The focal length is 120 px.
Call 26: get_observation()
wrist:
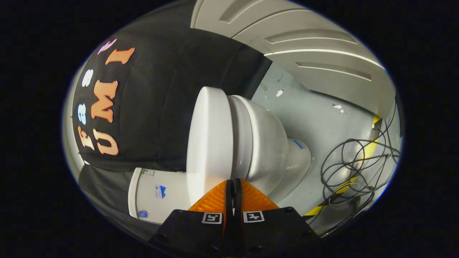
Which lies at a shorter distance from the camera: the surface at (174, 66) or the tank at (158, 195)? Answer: The tank at (158, 195)
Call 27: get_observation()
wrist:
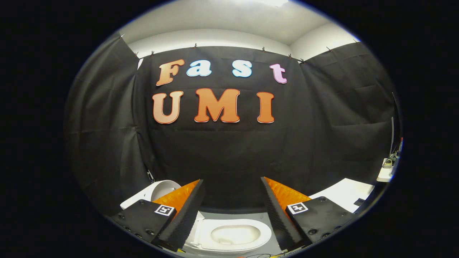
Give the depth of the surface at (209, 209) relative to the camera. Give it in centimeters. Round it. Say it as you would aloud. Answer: One hundred five centimetres
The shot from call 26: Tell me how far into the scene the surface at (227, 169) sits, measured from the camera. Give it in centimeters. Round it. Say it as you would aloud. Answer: Fourteen centimetres
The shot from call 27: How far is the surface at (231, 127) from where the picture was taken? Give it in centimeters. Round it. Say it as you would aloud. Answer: One hundred five centimetres
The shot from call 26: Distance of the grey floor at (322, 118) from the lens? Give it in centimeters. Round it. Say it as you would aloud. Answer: Thirty-eight centimetres
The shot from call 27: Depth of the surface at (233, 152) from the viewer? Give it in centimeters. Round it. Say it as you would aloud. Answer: One hundred five centimetres
